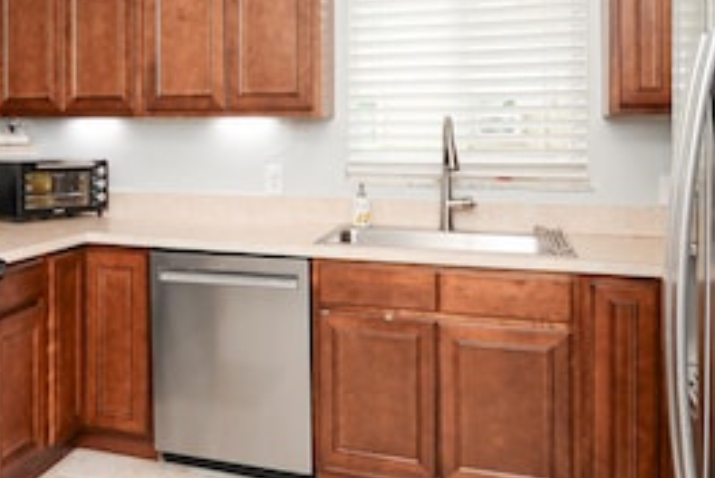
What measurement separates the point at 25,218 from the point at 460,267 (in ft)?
6.06

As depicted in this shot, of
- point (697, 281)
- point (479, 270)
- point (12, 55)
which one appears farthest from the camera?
point (12, 55)

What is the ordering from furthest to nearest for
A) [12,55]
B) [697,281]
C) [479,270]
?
1. [12,55]
2. [479,270]
3. [697,281]

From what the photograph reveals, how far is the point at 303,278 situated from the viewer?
314 centimetres

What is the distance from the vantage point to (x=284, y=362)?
3.19 meters

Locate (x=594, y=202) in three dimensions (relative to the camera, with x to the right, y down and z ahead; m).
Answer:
(0.90, -0.17, 3.64)

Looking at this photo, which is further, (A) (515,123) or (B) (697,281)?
(A) (515,123)

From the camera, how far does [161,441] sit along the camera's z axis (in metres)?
3.32

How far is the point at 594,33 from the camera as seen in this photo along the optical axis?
140 inches

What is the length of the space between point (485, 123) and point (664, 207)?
0.72m

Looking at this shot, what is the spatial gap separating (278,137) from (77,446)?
1.61 m

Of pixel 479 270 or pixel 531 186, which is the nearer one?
pixel 479 270

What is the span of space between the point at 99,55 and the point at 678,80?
2.49 m

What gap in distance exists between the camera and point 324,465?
128 inches

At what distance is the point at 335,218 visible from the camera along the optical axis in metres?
3.77

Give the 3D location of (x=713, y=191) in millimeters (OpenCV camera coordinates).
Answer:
(540, -85, 1487)

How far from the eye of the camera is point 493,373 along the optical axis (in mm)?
3090

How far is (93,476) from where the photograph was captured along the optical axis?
127 inches

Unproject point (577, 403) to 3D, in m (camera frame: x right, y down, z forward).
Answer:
(0.68, 0.52, 3.07)

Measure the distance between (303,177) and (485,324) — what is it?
1125 millimetres

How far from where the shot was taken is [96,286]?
3.28 m

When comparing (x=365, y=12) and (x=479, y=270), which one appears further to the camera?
(x=365, y=12)

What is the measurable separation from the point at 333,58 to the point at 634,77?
1.17 m
